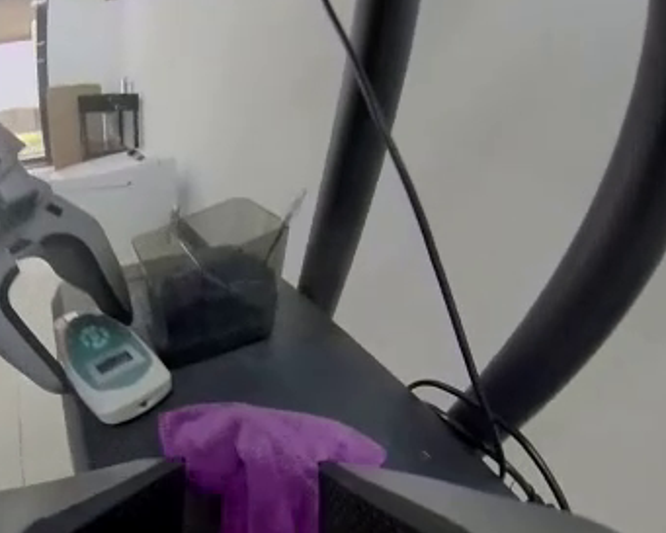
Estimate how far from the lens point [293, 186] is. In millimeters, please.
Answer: 1031 mm
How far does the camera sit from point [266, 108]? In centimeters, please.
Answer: 104 cm
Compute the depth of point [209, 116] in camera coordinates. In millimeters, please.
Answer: 1323 mm
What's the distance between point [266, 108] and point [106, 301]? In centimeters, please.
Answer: 106 cm
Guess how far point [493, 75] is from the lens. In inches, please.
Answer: 21 in
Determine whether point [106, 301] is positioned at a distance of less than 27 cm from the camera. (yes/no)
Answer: Yes
